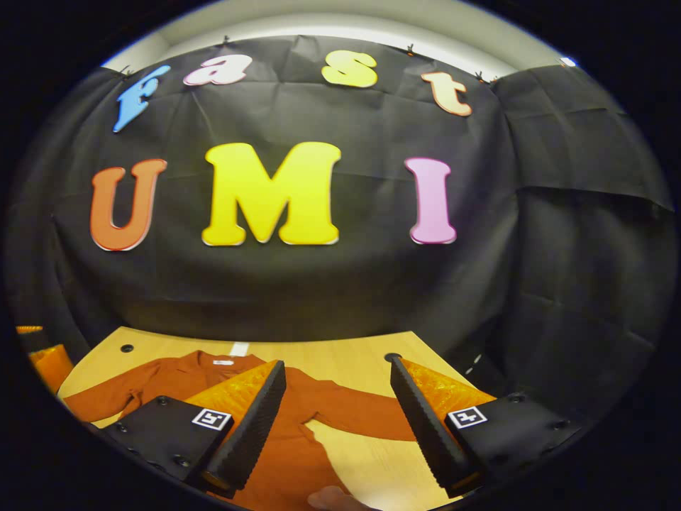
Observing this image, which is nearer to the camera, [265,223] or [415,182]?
[265,223]

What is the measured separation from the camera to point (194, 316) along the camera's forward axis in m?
0.569

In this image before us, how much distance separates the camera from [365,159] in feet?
2.083

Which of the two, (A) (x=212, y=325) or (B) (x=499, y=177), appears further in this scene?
(B) (x=499, y=177)

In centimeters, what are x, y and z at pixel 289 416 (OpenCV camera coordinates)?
(-9.9, 35.3, 32.9)

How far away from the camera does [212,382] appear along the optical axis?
1.290 ft

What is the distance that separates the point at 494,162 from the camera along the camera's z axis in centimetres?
72.2

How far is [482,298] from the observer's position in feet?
2.526

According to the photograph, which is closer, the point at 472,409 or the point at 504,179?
the point at 472,409

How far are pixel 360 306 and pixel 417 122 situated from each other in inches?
30.46

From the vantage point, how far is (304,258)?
605mm

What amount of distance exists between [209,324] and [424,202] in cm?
80.8

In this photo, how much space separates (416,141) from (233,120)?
1.986 feet

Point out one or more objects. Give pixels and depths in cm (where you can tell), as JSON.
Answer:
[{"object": "table", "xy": [345, 358], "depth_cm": 58.7}, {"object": "shirt", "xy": [302, 440]}]

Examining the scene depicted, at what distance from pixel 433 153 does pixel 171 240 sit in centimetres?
89.3

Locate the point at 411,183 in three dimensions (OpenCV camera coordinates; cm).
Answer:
(22.8, -26.3, 67.5)

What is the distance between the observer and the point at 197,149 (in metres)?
0.490

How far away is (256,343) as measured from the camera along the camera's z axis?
636mm
